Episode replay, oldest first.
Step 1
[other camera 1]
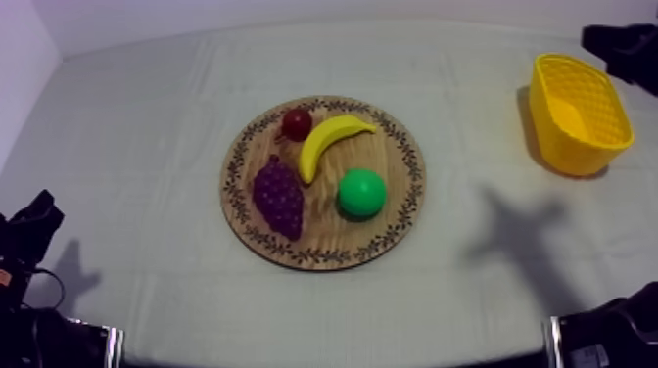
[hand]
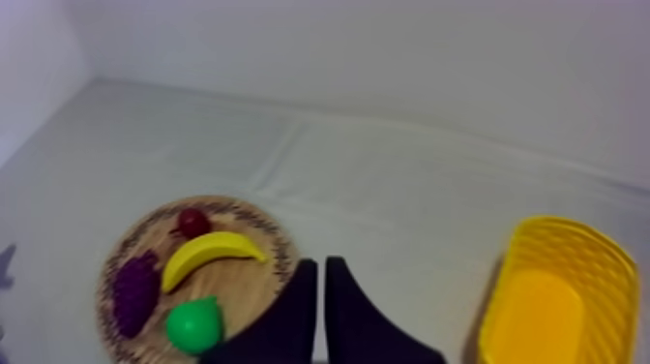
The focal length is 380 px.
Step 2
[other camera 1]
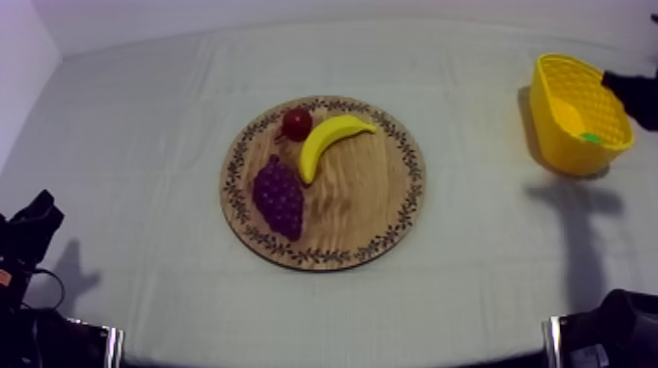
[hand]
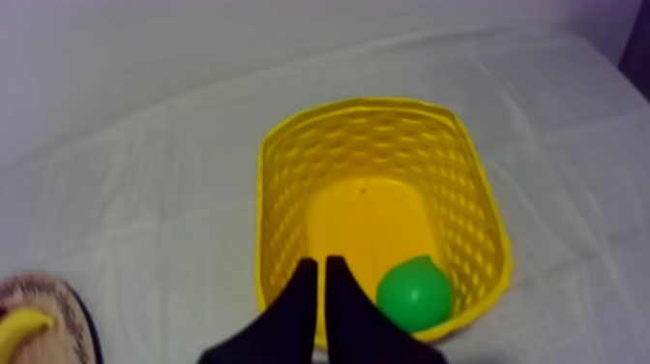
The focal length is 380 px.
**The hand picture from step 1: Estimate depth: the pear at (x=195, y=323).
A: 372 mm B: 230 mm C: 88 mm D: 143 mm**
A

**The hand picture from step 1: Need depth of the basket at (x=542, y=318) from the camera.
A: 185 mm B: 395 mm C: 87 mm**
B

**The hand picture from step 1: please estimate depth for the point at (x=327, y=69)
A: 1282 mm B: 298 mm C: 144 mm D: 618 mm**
D

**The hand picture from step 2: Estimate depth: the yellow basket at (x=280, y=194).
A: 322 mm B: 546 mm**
A

